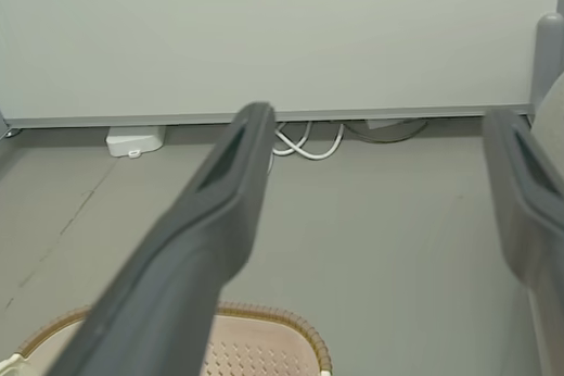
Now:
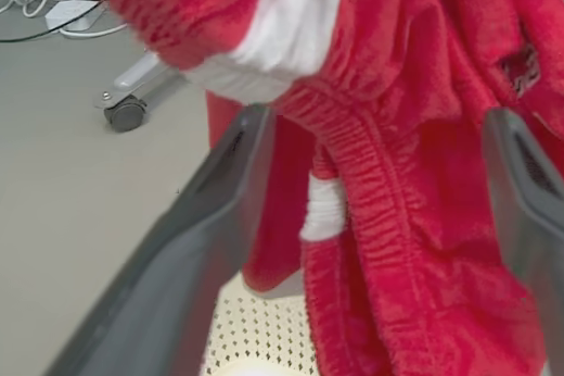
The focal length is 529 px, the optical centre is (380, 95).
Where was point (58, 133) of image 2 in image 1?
out of view
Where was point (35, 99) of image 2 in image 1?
out of view
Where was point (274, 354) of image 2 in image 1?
out of view
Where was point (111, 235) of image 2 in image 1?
out of view
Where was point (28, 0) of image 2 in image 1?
out of view
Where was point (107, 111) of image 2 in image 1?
out of view
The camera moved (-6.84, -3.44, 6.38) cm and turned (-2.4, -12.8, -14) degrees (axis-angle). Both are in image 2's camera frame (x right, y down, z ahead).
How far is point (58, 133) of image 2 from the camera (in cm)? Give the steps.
Match in image 1: out of view, so can't triangulate
Depth ≈ 88.1 cm
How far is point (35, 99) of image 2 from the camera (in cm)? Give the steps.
Match in image 1: out of view, so can't triangulate
Depth ≈ 96.2 cm
